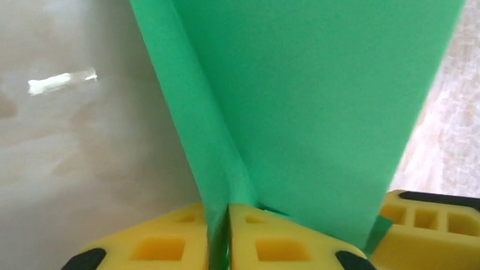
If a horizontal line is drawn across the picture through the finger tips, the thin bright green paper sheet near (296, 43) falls above it.
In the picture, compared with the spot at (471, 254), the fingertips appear higher.
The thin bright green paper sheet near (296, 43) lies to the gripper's right.
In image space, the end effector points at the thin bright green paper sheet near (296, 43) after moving up.
